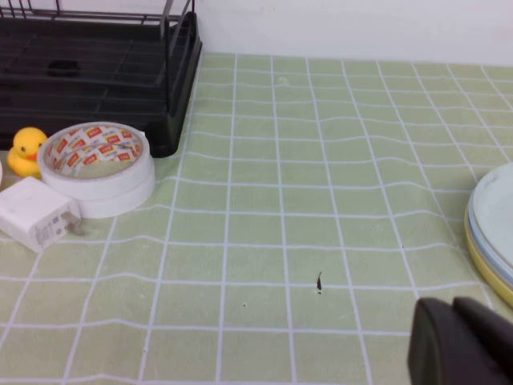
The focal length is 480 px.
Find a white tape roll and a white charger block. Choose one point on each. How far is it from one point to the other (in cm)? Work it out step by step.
White tape roll: at (98, 162), depth ≈ 46.1 cm
White charger block: at (33, 208), depth ≈ 36.2 cm
Offset in the image plane ≈ 4.6 cm
Depth offset = 46.1 − 36.2 = 9.9 cm
Total distance = √(offset in the image plane² + depth offset²) = √(4.6² + 9.9²) = 10.9 cm
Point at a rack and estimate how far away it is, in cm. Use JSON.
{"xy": [75, 67], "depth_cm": 56.4}
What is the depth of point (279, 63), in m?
0.619
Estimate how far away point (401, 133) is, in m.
0.522
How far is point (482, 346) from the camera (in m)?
0.093
